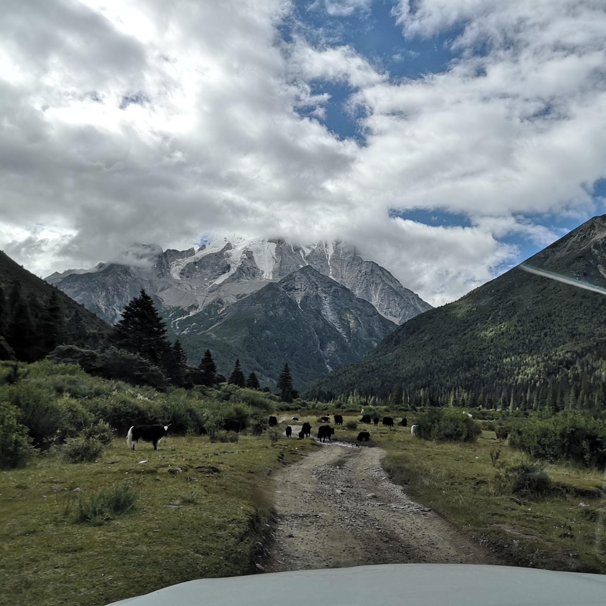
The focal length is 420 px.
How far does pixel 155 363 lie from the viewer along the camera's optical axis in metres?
56.9

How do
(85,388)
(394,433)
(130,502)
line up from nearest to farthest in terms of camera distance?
(130,502)
(85,388)
(394,433)

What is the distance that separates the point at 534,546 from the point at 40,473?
13857 mm

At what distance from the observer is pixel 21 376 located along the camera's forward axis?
79.6 feet

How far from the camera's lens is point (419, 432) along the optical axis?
1485 inches

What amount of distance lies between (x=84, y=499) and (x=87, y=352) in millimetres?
35535

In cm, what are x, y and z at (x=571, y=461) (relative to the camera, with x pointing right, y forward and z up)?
(1365, 2108, -804)

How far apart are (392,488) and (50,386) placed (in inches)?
751

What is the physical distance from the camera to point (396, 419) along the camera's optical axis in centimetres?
6669

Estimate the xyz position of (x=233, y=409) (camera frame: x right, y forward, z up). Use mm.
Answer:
(-6179, 37062, -9533)

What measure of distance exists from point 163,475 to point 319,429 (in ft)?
85.1

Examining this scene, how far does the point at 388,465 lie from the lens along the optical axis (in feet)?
71.0

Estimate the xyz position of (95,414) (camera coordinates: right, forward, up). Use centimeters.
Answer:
(-1155, 2312, -620)

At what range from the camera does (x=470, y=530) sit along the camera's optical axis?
1067 centimetres

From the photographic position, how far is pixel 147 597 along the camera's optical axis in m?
4.30

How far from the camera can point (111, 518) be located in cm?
895

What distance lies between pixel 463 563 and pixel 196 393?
4658cm

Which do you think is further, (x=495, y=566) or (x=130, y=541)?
(x=130, y=541)

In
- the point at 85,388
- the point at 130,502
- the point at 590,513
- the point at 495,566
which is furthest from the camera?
the point at 85,388

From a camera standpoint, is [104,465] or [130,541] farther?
[104,465]

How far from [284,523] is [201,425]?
2034 centimetres

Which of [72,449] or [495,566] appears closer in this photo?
[495,566]

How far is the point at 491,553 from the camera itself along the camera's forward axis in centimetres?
925
